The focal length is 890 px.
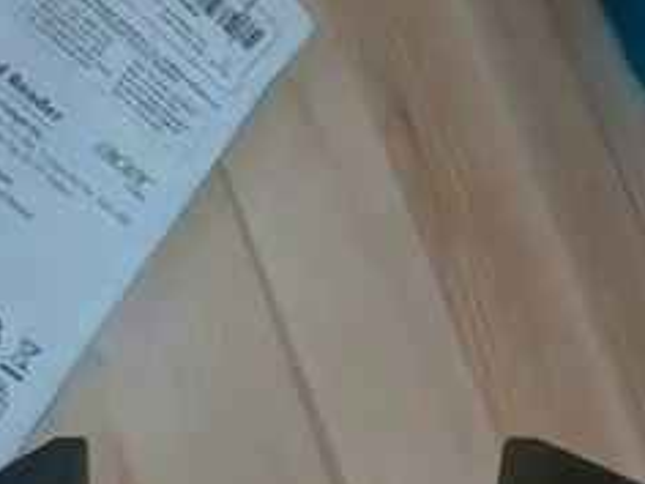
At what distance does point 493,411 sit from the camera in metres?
0.21

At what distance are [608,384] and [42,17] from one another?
0.16 m

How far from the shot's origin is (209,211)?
0.605 ft

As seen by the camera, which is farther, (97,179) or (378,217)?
(378,217)

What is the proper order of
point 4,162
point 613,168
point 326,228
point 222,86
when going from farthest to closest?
point 613,168 > point 326,228 > point 222,86 > point 4,162

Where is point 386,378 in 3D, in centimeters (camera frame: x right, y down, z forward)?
(1.4, 3.0, 19.7)

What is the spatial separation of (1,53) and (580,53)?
170 mm

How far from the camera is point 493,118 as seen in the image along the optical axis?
23.7cm

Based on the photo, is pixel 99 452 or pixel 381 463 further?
pixel 381 463

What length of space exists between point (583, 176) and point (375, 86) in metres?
0.07

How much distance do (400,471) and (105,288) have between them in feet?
0.27

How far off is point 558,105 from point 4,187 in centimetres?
16.1

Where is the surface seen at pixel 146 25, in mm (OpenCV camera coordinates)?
(-34, -41, 169)

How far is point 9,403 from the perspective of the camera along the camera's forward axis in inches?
5.33

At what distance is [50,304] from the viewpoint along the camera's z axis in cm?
14.3

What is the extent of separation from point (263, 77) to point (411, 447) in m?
0.09

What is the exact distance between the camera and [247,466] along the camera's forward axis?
0.17 m

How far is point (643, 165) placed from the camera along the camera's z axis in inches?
10.41

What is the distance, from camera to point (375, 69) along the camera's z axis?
22.0 centimetres

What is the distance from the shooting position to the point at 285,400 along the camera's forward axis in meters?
0.18

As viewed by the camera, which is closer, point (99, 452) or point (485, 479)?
point (99, 452)

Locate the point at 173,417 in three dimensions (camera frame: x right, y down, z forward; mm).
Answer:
(-29, 34, 168)

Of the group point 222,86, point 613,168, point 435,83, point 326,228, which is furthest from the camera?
point 613,168
